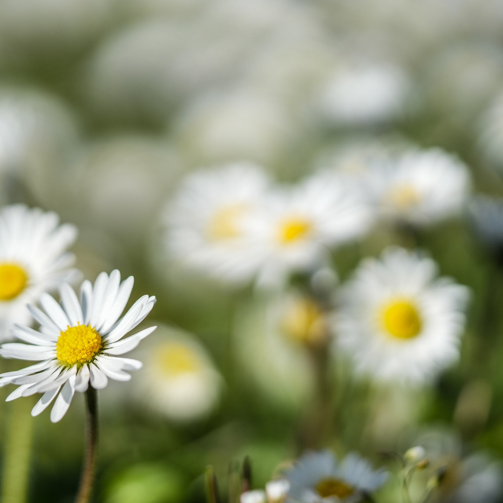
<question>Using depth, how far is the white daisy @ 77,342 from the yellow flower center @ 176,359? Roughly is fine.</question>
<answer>68 mm.</answer>
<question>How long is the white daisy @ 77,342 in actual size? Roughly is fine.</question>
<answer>20 mm.</answer>
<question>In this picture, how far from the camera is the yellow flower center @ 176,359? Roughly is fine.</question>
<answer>180 mm.</answer>
